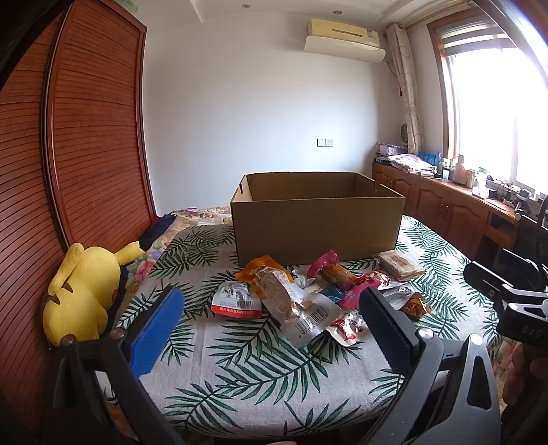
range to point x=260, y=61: 162.4 centimeters
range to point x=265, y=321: 25.4 centimeters
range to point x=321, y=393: 15.6 centimeters
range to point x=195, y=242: 46.5 centimeters
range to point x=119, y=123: 76.5 centimeters
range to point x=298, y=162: 210.7 centimeters
